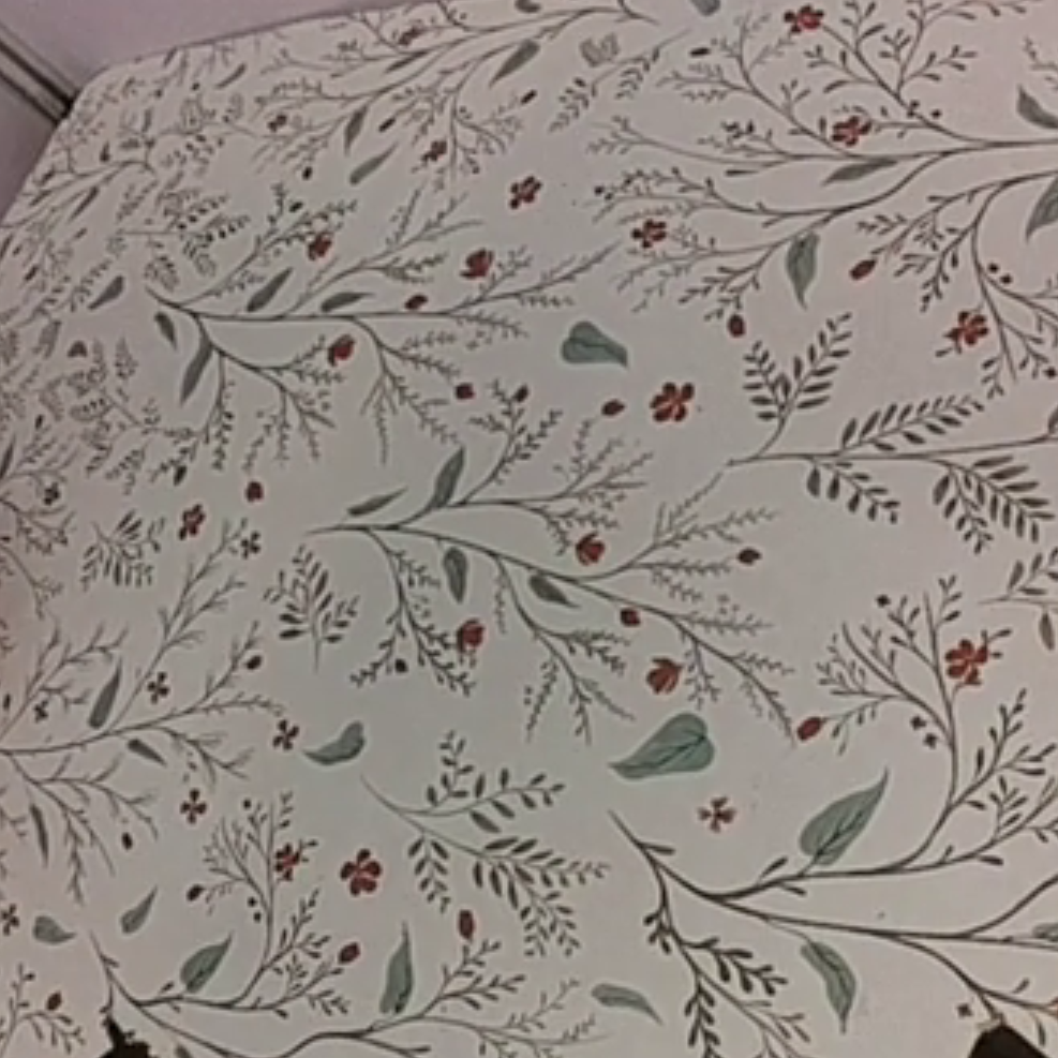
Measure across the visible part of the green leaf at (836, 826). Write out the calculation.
Physical span ≈ 3.3 cm
Opposite edges: (807, 856), (887, 776)
Span in pixels = √((887 − 807)² + (856 − 776)²) = 113 px
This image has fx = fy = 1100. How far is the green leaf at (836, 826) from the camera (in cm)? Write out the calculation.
Depth = focal length × physical span / span in pixels = 1100 × 3.3 / 113 = 32.1 cm
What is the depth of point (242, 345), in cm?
52.4
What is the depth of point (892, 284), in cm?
36.2
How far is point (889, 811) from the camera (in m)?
0.30
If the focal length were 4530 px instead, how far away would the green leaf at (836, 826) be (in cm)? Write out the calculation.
Depth = focal length × physical span / span in pixels = 4530 × 3.3 / 113 = 132.3 cm
